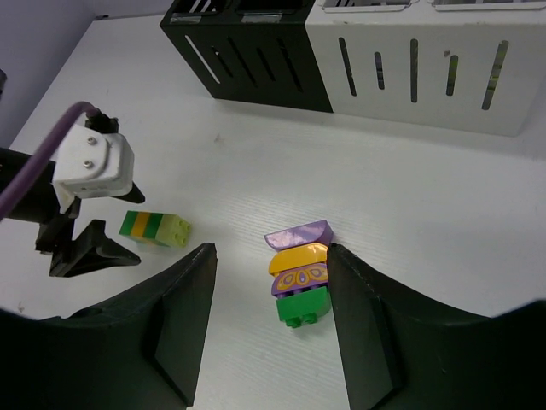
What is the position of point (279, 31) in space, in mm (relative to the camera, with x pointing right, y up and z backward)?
(9, 163, -316)

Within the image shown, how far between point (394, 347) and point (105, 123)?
24.7 cm

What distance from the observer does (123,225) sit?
1.335ft

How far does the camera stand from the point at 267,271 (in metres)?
0.350

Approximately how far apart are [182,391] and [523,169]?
13.37 inches

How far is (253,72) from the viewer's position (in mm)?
391

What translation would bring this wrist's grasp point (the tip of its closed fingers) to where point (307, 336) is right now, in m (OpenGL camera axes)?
(0.035, -0.101, -0.160)

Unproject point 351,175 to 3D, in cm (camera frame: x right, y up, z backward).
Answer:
(8.8, 3.0, -36.1)

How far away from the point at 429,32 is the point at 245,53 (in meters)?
0.189

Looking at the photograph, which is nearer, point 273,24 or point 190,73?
point 273,24

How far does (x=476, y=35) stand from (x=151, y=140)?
42.2 cm

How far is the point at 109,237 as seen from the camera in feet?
1.484

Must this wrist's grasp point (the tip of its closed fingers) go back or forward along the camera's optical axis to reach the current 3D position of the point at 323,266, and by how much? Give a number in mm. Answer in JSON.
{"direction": "forward", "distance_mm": 150}

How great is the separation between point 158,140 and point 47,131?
11.32 inches

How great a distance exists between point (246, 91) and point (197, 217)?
17.4cm

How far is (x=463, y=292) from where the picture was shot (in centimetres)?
27.9

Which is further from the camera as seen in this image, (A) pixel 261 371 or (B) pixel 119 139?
(A) pixel 261 371

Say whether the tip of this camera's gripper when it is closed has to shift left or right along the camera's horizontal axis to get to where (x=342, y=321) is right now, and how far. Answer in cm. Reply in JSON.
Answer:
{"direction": "right", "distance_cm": 2.5}

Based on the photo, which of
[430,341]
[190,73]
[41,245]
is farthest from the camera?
[190,73]

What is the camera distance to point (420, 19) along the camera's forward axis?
251 millimetres

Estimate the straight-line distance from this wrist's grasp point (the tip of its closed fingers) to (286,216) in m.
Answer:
0.221

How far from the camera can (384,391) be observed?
0.071 meters

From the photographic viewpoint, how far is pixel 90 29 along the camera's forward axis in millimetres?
738

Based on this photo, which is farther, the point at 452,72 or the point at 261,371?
the point at 261,371

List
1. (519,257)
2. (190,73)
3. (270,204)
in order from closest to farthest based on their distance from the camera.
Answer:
(519,257)
(270,204)
(190,73)

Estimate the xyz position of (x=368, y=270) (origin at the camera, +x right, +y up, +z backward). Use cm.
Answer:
(3.2, -2.1, -10.8)

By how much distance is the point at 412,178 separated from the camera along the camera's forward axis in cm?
33.6
